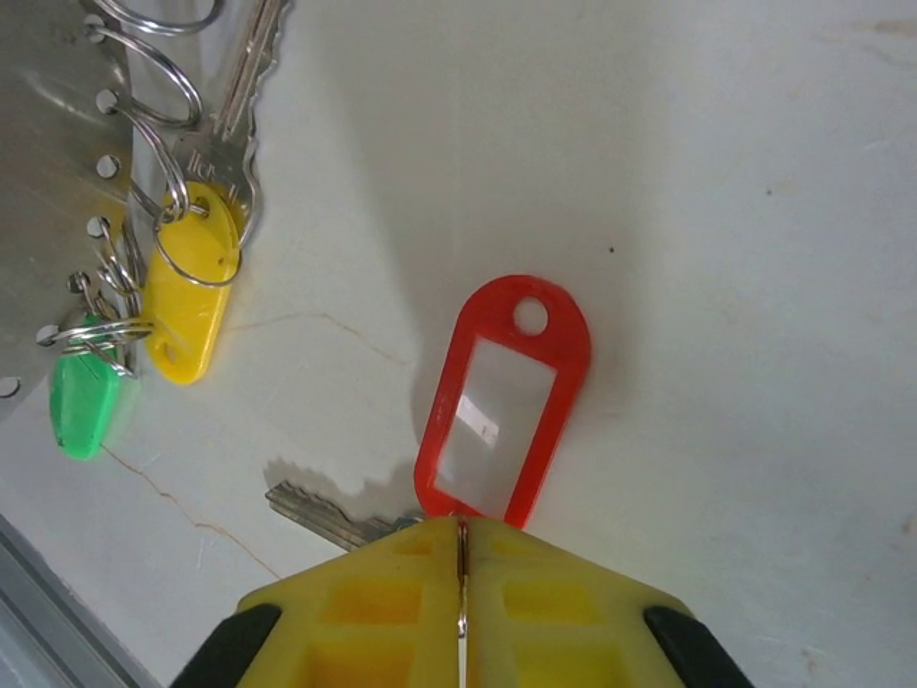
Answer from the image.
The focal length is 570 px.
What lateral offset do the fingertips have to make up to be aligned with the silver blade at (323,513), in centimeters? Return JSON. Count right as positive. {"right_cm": -3}
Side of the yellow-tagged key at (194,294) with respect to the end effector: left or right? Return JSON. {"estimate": "left"}
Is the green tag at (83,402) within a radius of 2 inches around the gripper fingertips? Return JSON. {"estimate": false}
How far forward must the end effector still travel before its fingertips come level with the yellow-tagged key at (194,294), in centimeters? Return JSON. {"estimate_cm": 4}
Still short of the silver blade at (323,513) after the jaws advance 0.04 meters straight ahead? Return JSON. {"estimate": false}
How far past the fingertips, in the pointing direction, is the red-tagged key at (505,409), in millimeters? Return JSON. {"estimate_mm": 10}
